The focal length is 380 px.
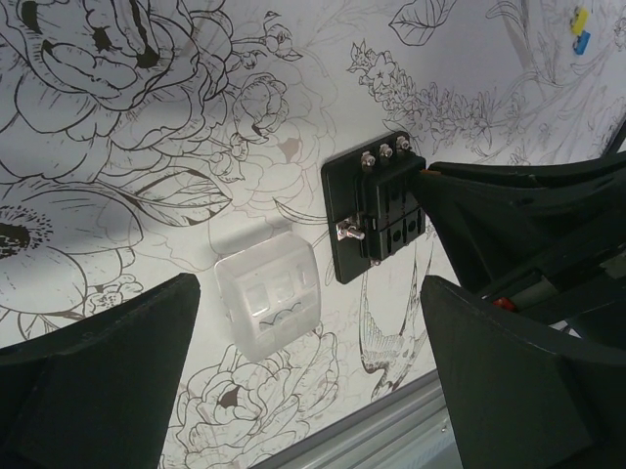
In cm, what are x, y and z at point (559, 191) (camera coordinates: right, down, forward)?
(10.5, -1.9, 16.2)

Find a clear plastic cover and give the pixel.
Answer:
(266, 303)

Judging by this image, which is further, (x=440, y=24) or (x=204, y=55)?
(x=440, y=24)

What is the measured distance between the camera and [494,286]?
190 millimetres

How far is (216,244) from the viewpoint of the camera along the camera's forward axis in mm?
190

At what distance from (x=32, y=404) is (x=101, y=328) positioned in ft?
0.090

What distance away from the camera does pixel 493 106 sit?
30.4 cm

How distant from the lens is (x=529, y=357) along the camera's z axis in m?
0.075

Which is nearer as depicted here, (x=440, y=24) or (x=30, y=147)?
(x=30, y=147)

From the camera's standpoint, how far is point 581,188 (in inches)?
5.99

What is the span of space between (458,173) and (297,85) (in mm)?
104

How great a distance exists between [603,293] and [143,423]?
0.527ft

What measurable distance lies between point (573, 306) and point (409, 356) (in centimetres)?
22.8

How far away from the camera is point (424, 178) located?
224mm

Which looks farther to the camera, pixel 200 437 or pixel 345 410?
pixel 345 410

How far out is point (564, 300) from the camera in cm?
15.5

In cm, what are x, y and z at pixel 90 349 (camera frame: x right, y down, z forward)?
(-4.6, 2.3, 7.8)

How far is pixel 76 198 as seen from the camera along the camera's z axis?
0.144 metres
